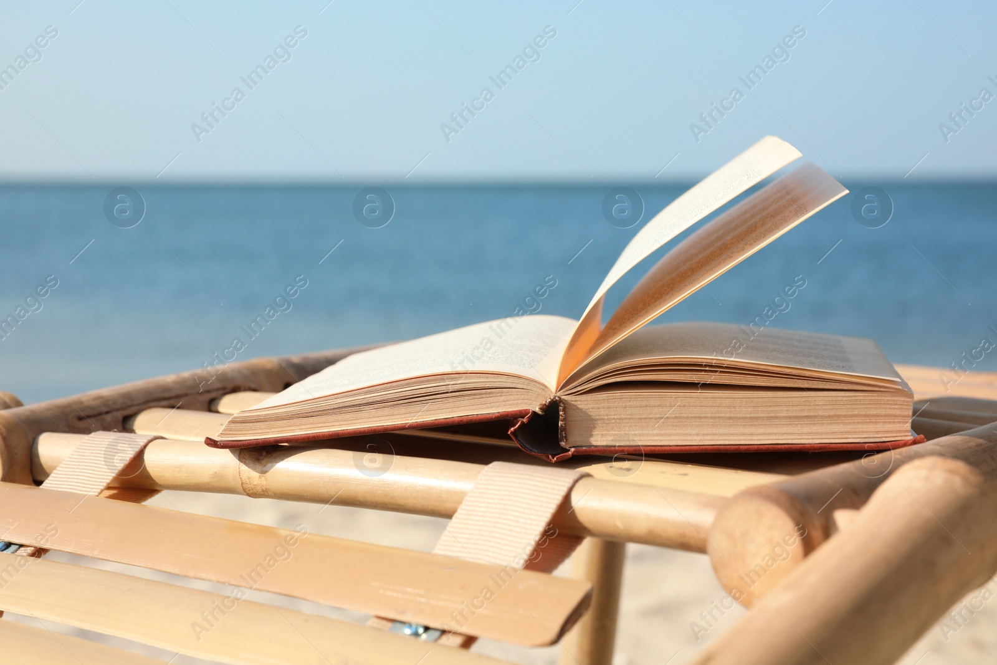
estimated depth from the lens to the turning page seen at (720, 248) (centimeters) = 43.1
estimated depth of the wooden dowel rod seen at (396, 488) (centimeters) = 41.4
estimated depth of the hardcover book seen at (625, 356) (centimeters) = 42.3
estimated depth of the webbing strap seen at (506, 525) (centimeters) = 37.3
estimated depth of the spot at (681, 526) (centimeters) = 36.0
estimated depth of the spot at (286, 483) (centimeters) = 43.5
